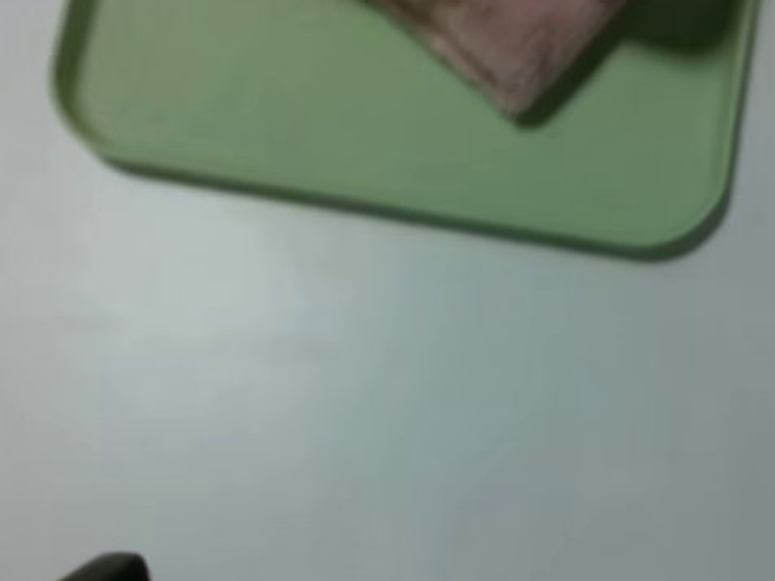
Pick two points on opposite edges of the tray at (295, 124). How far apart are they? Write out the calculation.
Real size ≈ 26.4 cm
Edge pixels: (69, 117), (739, 117)
Apparent size = 739 - 69 = 670 px
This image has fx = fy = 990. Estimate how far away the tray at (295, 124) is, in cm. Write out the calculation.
Distance = focal length × real size / apparent size = 990 × 26.4 / 670 = 39.0 cm
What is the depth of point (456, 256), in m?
0.391
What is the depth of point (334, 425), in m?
0.382
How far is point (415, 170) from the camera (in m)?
0.393
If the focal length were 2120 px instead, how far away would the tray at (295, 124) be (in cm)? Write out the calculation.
Distance = focal length × real size / apparent size = 2120 × 26.4 / 670 = 83.5 cm
